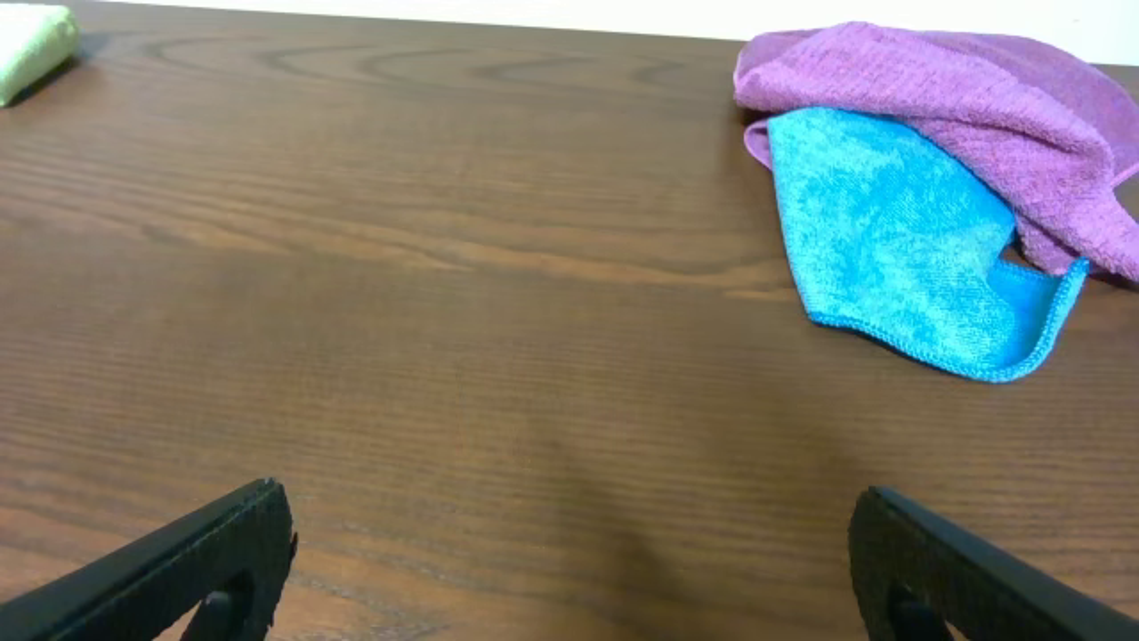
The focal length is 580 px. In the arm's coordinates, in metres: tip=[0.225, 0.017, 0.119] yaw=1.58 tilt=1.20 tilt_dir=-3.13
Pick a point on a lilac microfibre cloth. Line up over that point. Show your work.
Lilac microfibre cloth: at (1015, 105)
Spot straight below the gripper: below the picture
Error right in the picture ~ 0.247 m
Error up in the picture ~ 0.267 m
Picture right, in the arm's axes = (cos(yaw), sin(yaw)) = (cos(1.58), sin(1.58)) = (-0.009, 1.000)
Picture up, in the arm's axes = (-sin(yaw), cos(yaw)) = (-1.000, -0.009)
Move = error right * picture right + error up * picture up = 0.247 * (-0.009, 1.000) + 0.267 * (-1.000, -0.009) = (-0.269, 0.245) m
Target = tip + move = (0.225, 0.017) + (-0.269, 0.245) = (-0.044, 0.262) m
Distance to move = sqrt((-0.269)**2 + 0.245**2) = 0.364 m
Already lined up (within 0.02 m)? 0.364 >= 0.02, so no
